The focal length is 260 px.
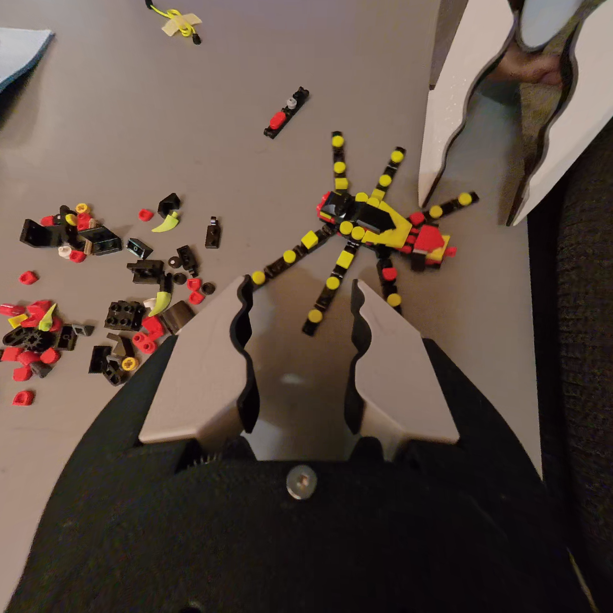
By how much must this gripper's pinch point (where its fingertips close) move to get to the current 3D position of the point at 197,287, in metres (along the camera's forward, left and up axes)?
(0.013, 0.070, -0.002)

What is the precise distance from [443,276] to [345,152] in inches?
4.77

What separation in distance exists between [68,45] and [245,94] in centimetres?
17.1

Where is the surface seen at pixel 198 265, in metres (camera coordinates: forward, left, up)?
(0.173, 0.073, 0.027)

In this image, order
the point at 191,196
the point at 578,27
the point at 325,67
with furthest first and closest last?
1. the point at 325,67
2. the point at 191,196
3. the point at 578,27

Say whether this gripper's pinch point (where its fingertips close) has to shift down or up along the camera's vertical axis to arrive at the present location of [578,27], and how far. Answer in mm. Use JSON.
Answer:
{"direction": "up", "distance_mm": 112}

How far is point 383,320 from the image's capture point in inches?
3.98

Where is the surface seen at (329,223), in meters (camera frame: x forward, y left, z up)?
(0.175, -0.016, 0.057)

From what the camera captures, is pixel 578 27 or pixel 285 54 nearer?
pixel 578 27

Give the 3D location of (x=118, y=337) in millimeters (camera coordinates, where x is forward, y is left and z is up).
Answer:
(151, 111, -18)

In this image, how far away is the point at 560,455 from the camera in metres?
0.14

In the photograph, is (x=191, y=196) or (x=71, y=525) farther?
(x=191, y=196)

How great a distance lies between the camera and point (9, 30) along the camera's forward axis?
0.23 meters

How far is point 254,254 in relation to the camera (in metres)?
0.18

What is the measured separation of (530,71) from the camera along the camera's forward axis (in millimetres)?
162

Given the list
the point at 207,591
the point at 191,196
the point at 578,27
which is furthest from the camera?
the point at 191,196

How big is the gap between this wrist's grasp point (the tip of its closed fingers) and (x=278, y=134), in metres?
0.14

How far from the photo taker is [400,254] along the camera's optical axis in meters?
0.18

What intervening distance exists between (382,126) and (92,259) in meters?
0.24

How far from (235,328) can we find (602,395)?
182 millimetres

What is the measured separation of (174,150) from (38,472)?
223 millimetres

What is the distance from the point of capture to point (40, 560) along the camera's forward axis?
0.142 feet

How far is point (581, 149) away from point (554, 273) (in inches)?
2.70

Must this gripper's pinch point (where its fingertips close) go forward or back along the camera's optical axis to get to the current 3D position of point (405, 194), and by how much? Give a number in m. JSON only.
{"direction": "forward", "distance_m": 0.037}

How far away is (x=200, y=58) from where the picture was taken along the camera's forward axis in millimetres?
227

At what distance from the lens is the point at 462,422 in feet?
0.21
